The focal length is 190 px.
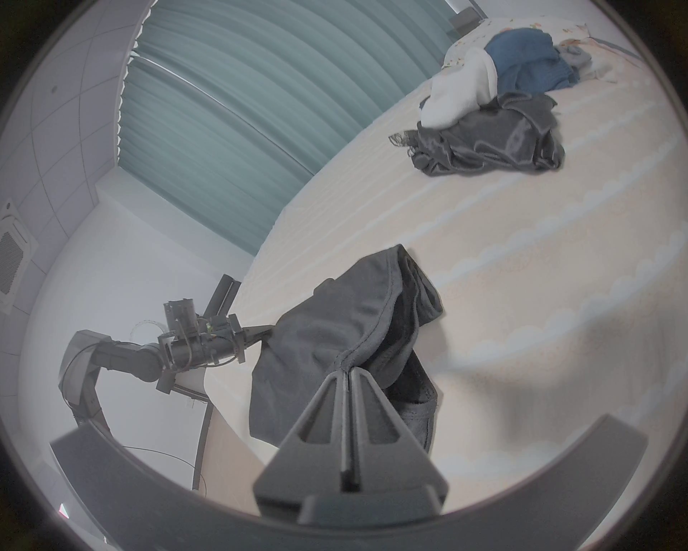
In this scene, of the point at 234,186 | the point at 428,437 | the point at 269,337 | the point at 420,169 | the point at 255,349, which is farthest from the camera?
the point at 234,186

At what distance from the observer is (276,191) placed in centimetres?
173.0

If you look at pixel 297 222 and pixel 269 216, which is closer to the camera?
pixel 297 222

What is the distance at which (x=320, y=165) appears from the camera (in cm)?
148.1

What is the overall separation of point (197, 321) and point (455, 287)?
38.9 centimetres

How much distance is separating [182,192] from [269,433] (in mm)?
2746

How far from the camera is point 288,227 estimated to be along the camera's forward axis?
2.885 ft

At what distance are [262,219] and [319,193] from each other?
5.050 feet

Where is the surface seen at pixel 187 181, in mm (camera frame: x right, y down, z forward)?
(-1809, -1090, 1612)

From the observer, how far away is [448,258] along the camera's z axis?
6.66 inches

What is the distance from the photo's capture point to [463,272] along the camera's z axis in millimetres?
150

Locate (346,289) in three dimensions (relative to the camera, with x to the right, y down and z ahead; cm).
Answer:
(0.4, 1.8, 23.4)

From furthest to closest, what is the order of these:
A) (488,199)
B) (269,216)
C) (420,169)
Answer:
1. (269,216)
2. (420,169)
3. (488,199)

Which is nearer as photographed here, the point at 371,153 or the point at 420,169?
the point at 420,169

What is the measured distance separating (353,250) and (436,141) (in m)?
0.211

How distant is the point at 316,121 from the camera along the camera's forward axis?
1.167 m

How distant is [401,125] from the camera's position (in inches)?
18.83

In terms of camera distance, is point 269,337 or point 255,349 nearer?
point 269,337

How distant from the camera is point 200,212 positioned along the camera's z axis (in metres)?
1.986

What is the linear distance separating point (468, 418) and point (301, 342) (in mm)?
210

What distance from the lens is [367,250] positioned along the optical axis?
28.0 centimetres

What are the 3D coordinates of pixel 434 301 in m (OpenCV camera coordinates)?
(0.080, 0.023, 0.153)

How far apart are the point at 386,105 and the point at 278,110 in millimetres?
814
